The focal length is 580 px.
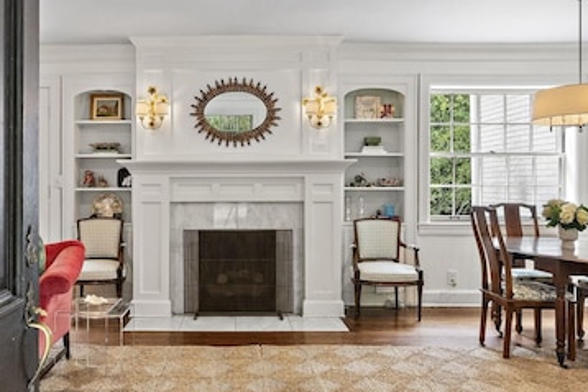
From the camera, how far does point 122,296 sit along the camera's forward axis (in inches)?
213

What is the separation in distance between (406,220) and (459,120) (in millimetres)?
1184

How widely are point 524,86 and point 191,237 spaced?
3.58 m

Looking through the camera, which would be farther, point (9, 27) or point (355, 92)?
point (355, 92)

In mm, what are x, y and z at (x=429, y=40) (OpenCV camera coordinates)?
(1248, -1453, 5638)

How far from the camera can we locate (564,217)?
4328 millimetres

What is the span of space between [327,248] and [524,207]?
6.39 ft

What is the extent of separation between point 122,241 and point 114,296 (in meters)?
0.55

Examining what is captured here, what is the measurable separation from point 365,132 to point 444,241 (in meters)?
1.35

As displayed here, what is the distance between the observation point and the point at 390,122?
5927mm

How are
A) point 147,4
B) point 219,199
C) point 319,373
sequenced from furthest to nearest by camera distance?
point 219,199
point 147,4
point 319,373

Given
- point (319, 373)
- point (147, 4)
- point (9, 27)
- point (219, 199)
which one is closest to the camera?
point (9, 27)

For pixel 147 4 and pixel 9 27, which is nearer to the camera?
pixel 9 27

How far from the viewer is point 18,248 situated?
39.3 inches

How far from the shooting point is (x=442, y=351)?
162 inches

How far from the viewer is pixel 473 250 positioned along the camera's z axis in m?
5.91

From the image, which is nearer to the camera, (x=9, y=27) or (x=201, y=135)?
(x=9, y=27)

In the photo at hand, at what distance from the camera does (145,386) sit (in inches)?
126

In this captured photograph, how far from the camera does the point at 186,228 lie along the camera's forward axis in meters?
5.35

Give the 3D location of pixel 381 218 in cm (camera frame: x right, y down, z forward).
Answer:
(83, 23, 573)

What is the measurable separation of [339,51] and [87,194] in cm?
287

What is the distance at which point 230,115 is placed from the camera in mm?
5383

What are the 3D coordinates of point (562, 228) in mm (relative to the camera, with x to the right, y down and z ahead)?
(1918, 244, 4393)
